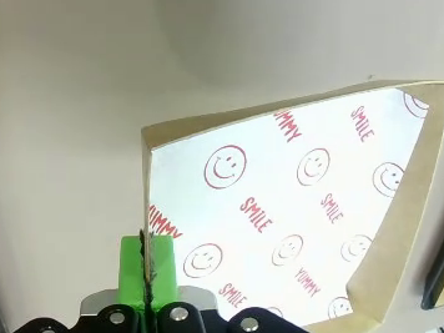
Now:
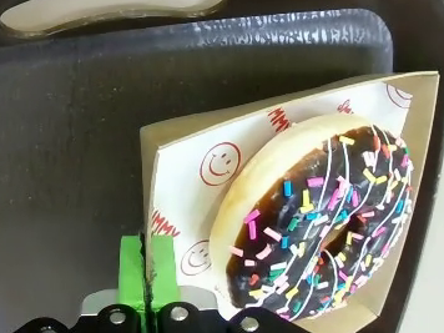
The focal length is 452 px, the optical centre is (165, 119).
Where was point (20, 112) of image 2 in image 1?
out of view
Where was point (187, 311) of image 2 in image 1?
on the gripper
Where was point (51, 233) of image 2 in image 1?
out of view
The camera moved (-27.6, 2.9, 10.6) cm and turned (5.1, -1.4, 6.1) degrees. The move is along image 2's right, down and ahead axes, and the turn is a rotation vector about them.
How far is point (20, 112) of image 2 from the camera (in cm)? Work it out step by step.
In image 1: out of view, so can't triangulate
Depth by eye ~ 18.1 cm
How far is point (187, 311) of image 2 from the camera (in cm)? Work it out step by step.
In image 1: it moves with the camera, so can't triangulate
Depth by eye ~ 9.6 cm
